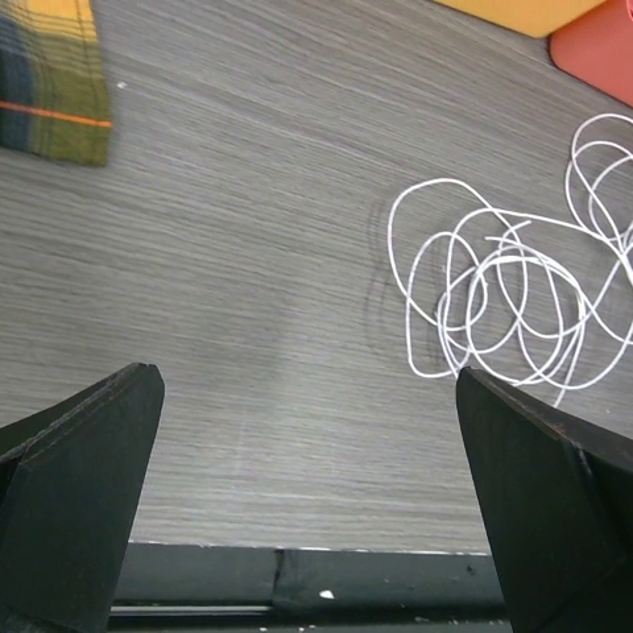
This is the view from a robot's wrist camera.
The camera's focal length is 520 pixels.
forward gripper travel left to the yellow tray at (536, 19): 26.6 centimetres
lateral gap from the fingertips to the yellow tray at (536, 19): 14.1 centimetres to the right
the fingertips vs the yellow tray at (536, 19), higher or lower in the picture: lower
